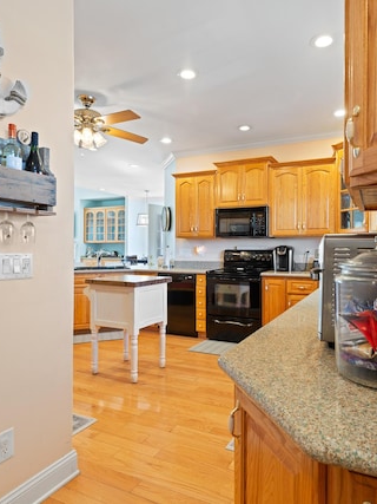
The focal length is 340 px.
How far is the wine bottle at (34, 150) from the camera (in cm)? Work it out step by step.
Edge pixels: (33, 131), (33, 172)
Real size ≈ 18.1 cm
Apparent size = 172 - 131 = 41 px
Depth = focal length * real size / apparent size = 340 * 18.1 / 41 = 150.1 cm
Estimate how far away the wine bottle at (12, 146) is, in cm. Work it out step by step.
Edge pixels: (12, 123), (12, 168)
Real size ≈ 18.5 cm
Apparent size = 168 - 123 = 45 px
Depth = focal length * real size / apparent size = 340 * 18.5 / 45 = 139.8 cm
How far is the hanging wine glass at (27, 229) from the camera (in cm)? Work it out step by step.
Edge pixels: (28, 215), (28, 243)
Real size ≈ 12.7 cm
Apparent size = 243 - 215 = 28 px
Depth = focal length * real size / apparent size = 340 * 12.7 / 28 = 154.2 cm
